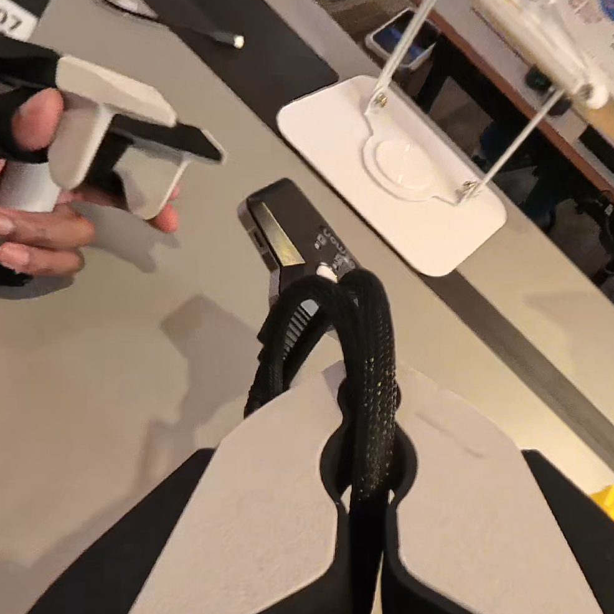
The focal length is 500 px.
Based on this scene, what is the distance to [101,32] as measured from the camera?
1.713 ft

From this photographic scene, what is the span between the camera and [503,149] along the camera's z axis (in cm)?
223.6

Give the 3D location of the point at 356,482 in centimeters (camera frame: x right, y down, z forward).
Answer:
(1.1, 3.6, 9.4)

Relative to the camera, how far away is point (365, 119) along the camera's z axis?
22.38 inches

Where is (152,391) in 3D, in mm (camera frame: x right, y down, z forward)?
(-101, 63, 354)

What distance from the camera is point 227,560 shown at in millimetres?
70

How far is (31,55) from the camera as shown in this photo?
285 millimetres

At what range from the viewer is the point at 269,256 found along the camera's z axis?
0.821 ft

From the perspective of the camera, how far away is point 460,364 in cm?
43.9

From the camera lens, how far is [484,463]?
0.08 metres

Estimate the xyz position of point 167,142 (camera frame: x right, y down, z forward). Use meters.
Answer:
(-0.075, -0.088, 0.330)

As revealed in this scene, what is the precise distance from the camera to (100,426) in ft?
1.09
